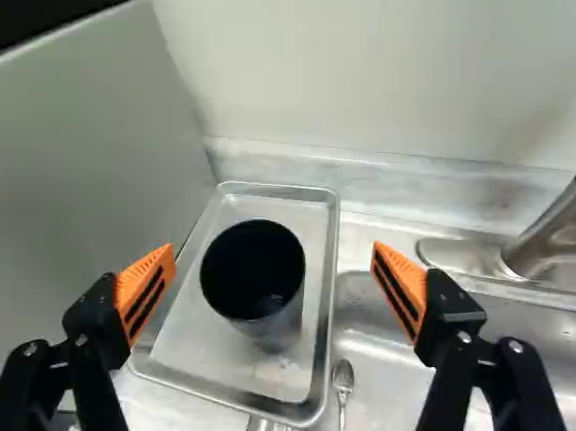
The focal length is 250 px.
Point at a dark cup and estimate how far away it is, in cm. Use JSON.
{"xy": [252, 268], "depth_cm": 26.9}
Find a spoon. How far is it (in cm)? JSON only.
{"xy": [341, 374], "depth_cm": 43.6}
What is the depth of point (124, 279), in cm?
13.5
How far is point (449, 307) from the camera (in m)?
0.107
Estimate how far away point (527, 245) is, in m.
0.304
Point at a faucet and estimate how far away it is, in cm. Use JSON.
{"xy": [525, 255], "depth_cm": 30.8}
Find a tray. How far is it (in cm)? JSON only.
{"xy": [196, 356], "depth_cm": 31.1}
